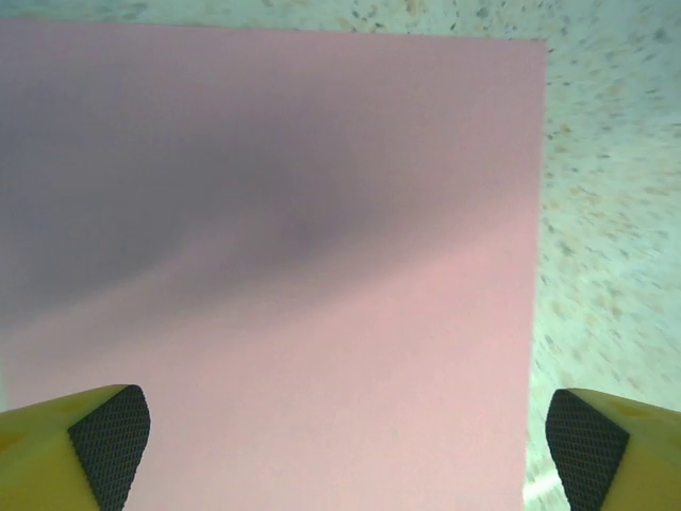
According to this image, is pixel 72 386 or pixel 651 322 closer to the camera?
pixel 72 386

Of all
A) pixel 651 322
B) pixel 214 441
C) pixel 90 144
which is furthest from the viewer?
pixel 651 322

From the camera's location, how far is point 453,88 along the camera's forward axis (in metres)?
0.144

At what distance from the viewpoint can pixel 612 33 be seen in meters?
0.151

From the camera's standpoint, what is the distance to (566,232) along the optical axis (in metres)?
0.160

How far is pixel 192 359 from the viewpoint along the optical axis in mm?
143

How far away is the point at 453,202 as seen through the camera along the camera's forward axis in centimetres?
15.1

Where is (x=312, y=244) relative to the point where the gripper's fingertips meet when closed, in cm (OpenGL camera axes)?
(-1.1, 3.8, -5.1)

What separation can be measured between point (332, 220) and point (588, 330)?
0.116 meters

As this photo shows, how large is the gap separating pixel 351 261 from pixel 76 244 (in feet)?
0.297

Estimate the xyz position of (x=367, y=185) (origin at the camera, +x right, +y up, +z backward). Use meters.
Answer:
(0.009, 0.024, -0.145)

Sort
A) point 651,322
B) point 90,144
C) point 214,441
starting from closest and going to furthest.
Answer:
point 90,144
point 214,441
point 651,322

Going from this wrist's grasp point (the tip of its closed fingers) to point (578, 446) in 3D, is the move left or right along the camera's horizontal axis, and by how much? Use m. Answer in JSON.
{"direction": "right", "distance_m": 0.046}

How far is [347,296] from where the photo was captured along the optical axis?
149mm

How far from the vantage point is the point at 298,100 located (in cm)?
13.7

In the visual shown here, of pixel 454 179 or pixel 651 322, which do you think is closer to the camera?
pixel 454 179

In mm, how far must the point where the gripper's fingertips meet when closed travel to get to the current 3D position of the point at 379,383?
66

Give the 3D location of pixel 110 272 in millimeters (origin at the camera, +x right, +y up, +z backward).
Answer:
(-75, -6, -135)

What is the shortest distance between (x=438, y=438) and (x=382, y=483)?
2.9 centimetres

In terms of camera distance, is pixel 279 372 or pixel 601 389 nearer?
pixel 279 372

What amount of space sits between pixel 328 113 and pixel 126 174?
0.068 meters

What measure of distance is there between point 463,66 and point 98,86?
12.0 centimetres

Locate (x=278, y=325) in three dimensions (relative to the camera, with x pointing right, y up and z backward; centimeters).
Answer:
(-2.2, -2.5, -14.7)

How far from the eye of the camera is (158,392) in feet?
0.470

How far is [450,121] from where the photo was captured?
14.6cm

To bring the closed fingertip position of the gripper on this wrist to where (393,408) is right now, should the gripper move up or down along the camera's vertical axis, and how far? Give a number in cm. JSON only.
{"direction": "down", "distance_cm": 2.5}

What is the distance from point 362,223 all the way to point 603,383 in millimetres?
126
